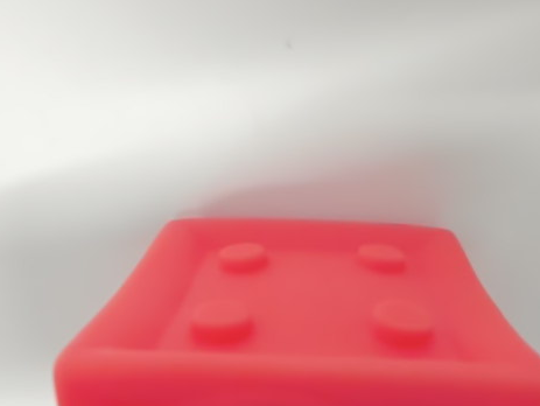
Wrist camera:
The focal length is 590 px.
[request] which is nearer, pixel <384, 334> or pixel <527, 292>
[reply] pixel <384, 334>
[request] What's the camera's distance to pixel <282, 214>? I need it in millimeters.
[reply] 114
[request] Could you check if pixel <306, 225> is closer to the camera than 200 mm?
[reply] Yes
[request] Looking at this photo, what's the depth of pixel <306, 77>? I need it in millimeters.
[reply] 107
[request] Pixel <321, 7> closer than 200 mm to the lens?
[reply] Yes
[request] How far is pixel <330, 218> from me, looking through this camera? I need it in millimeters.
[reply] 114
